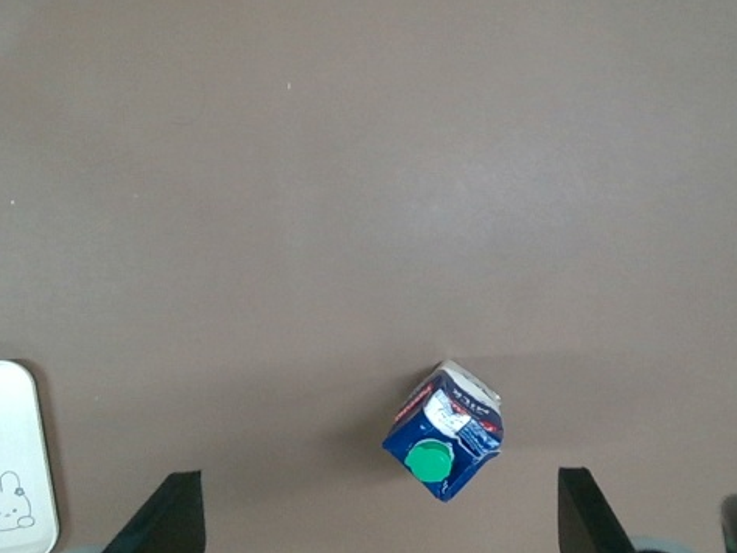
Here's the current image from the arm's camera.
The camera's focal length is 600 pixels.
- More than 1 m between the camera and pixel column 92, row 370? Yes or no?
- no
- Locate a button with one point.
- I don't see a button.
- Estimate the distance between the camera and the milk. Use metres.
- I'd estimate 0.450 m.
